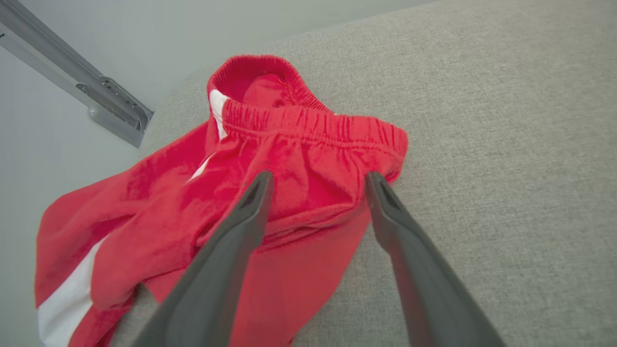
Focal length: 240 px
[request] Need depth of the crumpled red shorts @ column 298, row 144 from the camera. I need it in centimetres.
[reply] approximately 14.7 centimetres
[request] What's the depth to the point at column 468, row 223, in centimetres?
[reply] approximately 14.0 centimetres
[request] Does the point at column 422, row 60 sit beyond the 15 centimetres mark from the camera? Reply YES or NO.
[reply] YES
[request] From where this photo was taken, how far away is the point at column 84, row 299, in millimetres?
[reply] approximately 148 millimetres
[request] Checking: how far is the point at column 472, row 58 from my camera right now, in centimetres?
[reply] approximately 20.2 centimetres
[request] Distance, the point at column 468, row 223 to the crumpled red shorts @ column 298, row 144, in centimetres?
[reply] approximately 11.3 centimetres
